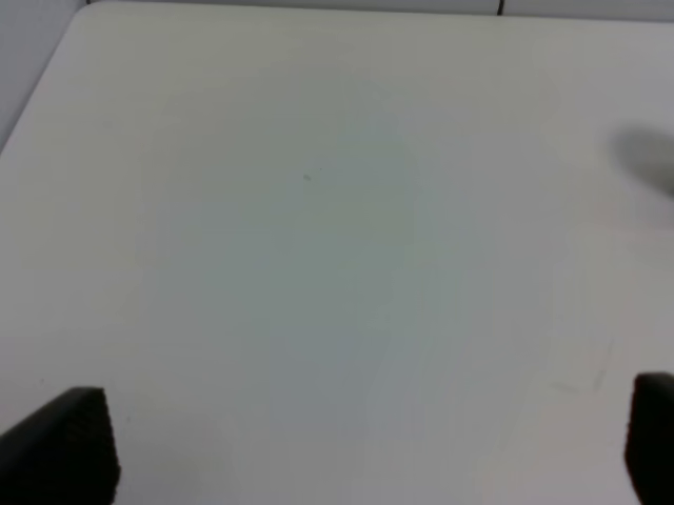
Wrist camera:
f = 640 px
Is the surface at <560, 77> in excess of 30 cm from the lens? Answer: yes
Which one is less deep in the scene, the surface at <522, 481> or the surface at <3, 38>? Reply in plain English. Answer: Of the surface at <3, 38> and the surface at <522, 481>, the one nearer the lens is the surface at <522, 481>.
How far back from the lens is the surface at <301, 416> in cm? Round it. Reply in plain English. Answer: Along the camera's viewing axis, the surface at <301, 416> is 37 cm out.
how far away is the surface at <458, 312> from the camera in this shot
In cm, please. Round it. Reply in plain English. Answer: The z-distance from the camera to the surface at <458, 312> is 42 cm.
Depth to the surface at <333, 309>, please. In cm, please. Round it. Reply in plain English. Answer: The camera is separated from the surface at <333, 309> by 42 cm.
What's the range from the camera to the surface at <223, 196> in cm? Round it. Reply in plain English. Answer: The distance from the camera to the surface at <223, 196> is 48 cm.
